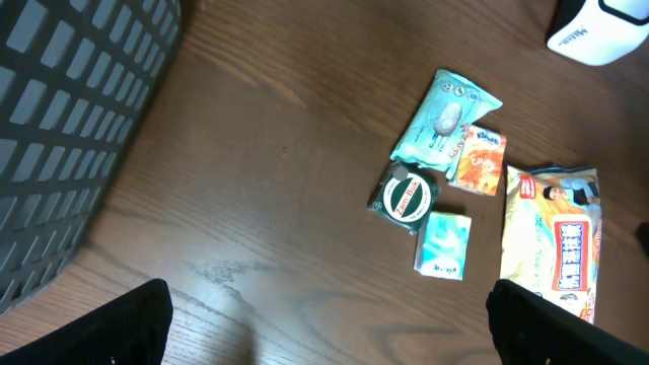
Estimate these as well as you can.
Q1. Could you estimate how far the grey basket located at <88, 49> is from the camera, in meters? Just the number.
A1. 0.212

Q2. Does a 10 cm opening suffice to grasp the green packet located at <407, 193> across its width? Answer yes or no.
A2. yes

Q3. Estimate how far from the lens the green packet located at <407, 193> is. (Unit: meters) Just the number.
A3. 0.378

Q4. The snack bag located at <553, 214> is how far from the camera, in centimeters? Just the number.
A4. 40.6

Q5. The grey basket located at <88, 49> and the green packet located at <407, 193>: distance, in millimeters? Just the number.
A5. 313

